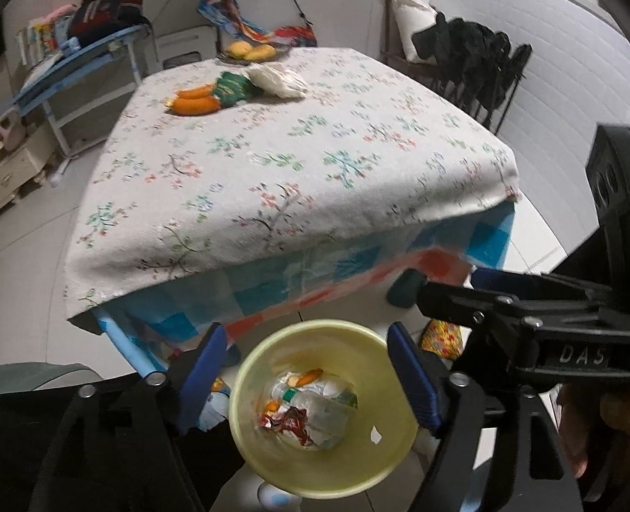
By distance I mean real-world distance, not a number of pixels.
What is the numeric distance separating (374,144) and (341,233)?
9.3 centimetres

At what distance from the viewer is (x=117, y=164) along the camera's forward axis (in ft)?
0.646

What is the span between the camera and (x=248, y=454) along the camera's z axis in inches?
8.26

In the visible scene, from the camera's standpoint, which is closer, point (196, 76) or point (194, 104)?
point (194, 104)

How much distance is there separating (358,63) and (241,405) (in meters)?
0.600

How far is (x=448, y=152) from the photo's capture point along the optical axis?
22.7cm

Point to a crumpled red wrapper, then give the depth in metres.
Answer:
[288, 422], 0.383 metres

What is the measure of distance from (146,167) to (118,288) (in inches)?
4.42

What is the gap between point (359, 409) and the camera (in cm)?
41.6

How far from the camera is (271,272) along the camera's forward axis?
0.238m

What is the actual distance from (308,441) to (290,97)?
0.533 meters

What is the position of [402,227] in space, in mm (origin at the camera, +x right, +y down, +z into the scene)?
(93, -31, 267)

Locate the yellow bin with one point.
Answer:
(328,462)

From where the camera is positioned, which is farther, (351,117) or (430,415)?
(351,117)

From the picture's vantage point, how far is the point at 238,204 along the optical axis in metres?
0.168

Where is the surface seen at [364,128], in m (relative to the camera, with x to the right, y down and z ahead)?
(0.052, -0.131, 0.244)

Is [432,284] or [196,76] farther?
[196,76]

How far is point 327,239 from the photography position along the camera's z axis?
21.0cm

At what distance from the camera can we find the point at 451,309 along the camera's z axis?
11.0 centimetres
